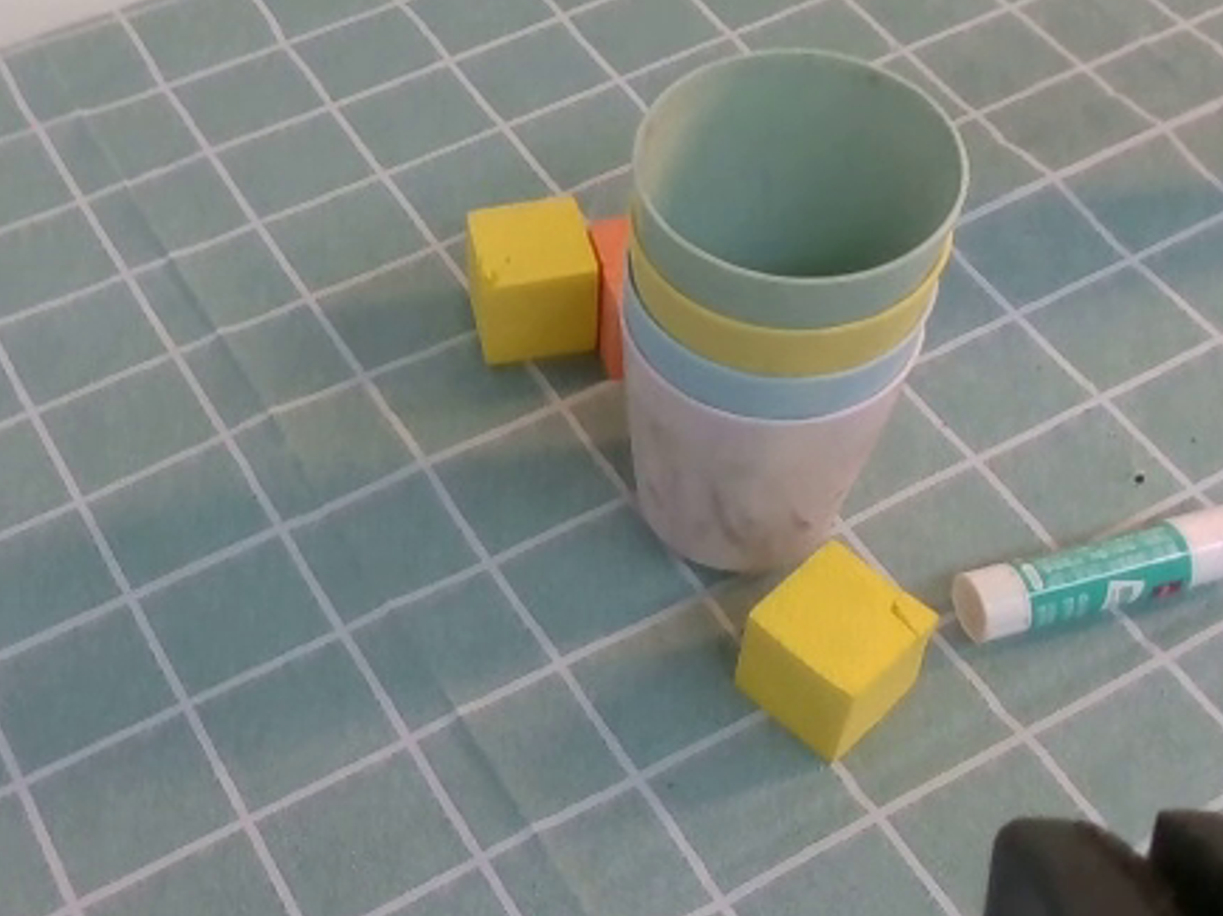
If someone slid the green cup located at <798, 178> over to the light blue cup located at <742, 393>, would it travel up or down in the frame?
down

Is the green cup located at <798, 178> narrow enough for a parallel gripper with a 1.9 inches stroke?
No.

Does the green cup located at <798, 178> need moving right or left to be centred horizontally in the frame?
left

